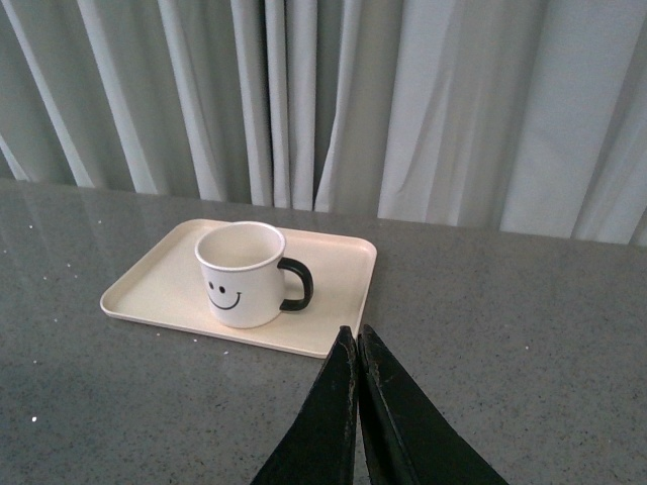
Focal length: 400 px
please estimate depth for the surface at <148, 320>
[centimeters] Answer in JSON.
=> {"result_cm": 43.9}
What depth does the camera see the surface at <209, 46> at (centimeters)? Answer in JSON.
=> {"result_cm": 59.4}
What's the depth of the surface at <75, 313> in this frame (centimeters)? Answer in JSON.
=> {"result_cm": 46.6}
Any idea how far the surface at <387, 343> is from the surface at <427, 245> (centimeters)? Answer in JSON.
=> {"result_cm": 21.5}
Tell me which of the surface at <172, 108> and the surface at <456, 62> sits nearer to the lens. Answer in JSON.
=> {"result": "surface at <456, 62>"}
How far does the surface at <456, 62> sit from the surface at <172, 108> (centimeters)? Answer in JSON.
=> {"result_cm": 44.9}
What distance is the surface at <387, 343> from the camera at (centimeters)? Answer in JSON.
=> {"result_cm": 42.5}
